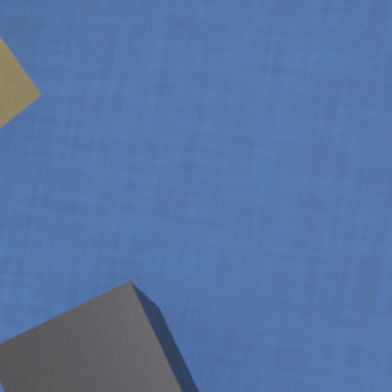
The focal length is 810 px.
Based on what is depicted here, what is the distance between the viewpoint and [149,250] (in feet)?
0.659

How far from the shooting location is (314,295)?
19.6 centimetres

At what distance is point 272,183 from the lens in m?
0.203

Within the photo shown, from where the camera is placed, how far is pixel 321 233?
0.199 m
